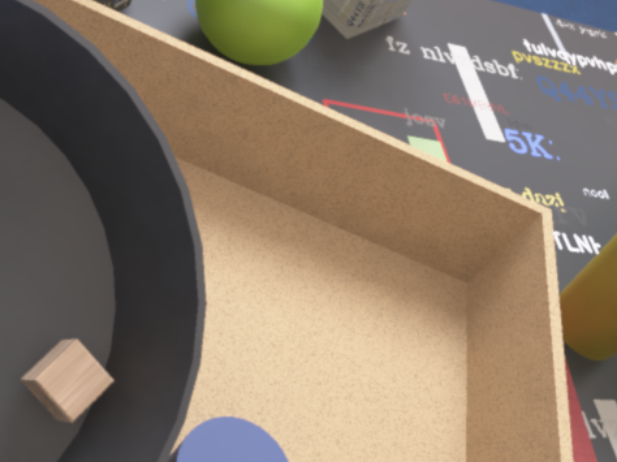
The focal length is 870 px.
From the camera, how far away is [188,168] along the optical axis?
0.484m

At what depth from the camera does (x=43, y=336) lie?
1.062 feet

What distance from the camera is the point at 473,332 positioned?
19.67 inches

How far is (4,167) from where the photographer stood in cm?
32.7

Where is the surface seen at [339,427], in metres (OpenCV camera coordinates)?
(0.015, 0.096, 0.429)

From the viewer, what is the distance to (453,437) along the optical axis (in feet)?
1.500

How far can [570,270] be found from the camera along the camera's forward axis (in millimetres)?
590

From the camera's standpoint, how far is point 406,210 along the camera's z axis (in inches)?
19.39

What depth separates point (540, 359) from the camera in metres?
0.426

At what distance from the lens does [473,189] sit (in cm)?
47.4
